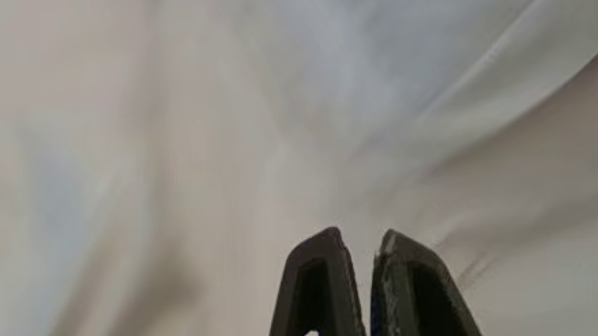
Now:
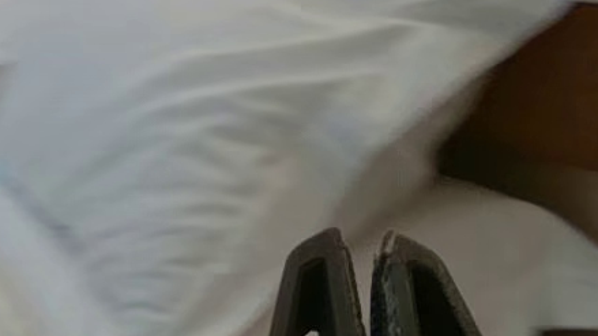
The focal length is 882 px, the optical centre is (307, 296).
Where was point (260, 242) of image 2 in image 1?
[564, 12]
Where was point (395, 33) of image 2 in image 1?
out of view
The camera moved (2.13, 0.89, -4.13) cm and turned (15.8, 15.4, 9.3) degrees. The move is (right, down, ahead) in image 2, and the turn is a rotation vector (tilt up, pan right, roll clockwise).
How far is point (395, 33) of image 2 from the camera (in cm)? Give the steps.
Same point in image 1: out of view, so can't triangulate
Depth ≈ 61.2 cm
